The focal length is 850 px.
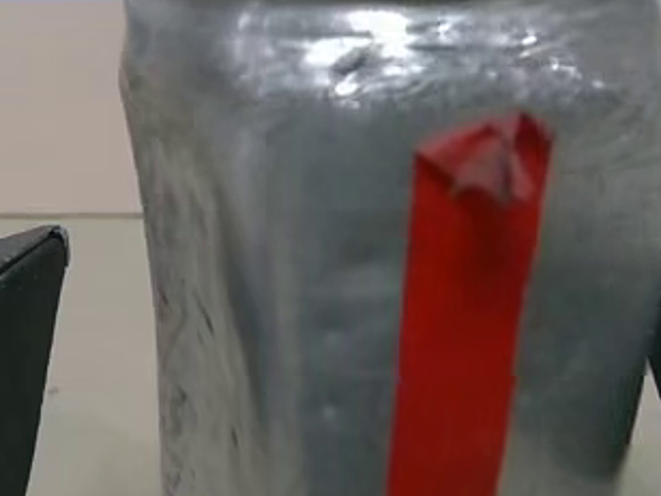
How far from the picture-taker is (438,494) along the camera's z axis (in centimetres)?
6.7

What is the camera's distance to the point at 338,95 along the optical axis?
58 mm

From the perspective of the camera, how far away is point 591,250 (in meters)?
0.06

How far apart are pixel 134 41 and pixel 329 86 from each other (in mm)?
17

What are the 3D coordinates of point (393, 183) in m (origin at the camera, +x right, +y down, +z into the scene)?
(0.004, -0.005, 0.060)

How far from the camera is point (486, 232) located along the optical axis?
0.193 ft

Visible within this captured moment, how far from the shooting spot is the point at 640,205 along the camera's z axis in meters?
0.06

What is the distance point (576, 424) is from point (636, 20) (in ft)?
0.10

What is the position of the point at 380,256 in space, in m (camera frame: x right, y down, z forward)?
(0.003, 0.001, 0.060)

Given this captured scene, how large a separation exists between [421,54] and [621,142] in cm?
1.5

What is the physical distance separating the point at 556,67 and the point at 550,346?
2.1 cm

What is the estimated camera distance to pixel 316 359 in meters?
0.06

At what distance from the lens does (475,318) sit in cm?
6.1

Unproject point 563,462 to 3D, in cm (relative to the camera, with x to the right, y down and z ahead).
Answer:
(1.9, 1.7, 7.0)

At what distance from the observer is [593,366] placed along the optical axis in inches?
2.64

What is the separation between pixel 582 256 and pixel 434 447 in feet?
0.06

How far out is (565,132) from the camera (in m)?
0.06

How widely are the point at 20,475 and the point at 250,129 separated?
0.151 feet
